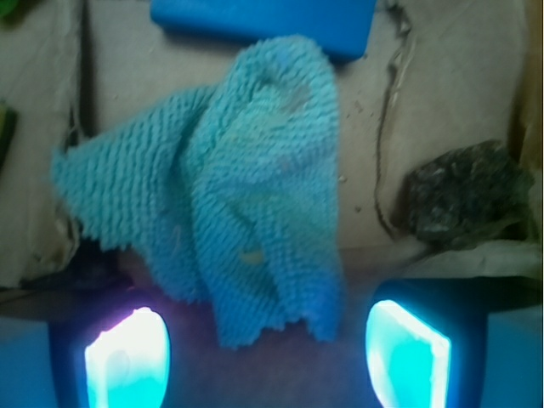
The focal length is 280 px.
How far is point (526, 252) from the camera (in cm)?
9.3
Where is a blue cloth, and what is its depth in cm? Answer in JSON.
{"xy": [214, 183], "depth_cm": 8.2}
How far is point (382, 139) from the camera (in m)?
0.100
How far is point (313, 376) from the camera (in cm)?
11.5
